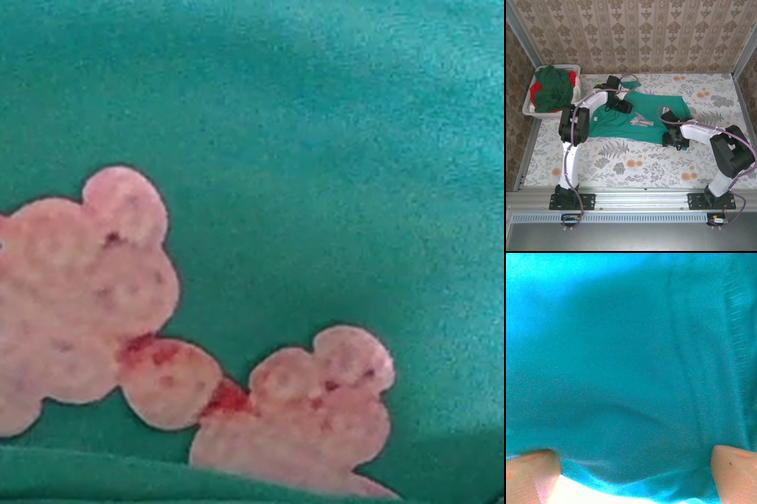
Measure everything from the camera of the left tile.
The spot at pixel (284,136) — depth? 9.7 cm
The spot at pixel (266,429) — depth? 10.1 cm
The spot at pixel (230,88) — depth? 9.6 cm
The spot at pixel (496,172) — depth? 10.3 cm
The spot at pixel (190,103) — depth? 9.5 cm
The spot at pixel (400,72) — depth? 9.9 cm
